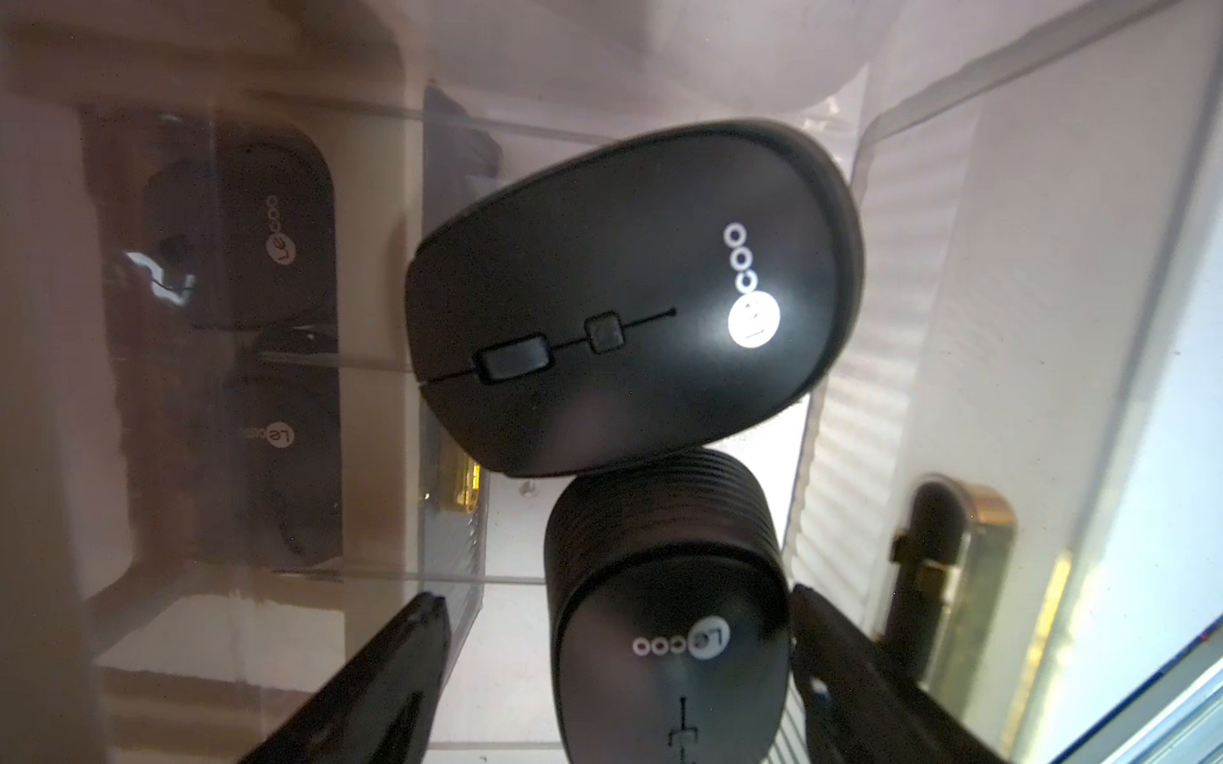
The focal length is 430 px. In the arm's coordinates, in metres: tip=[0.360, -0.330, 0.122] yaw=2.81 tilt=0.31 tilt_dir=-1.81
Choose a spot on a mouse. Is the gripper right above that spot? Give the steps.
Mouse: pixel (667, 635)
Going straight down, the gripper lands at: (613, 617)
Gap right in the picture ≈ 0.012 m
Gap up in the picture ≈ -0.002 m
Picture right, in the arm's axes = (cos(yaw), sin(yaw)) = (cos(2.81), sin(2.81)) = (-0.946, 0.326)
Picture up, in the arm's axes = (-sin(yaw), cos(yaw)) = (-0.326, -0.946)
Move = gap right · picture right + gap up · picture up = 0.012 · (-0.946, 0.326) + (-0.002) · (-0.326, -0.946) = (-0.011, 0.006) m
Target = tip + move = (0.360, -0.330) + (-0.011, 0.006) = (0.349, -0.324) m
Length of the move = √((-0.011)² + 0.006²) = 0.013 m
Lined up (within 0.02 m)? 0.013 < 0.02, so yes
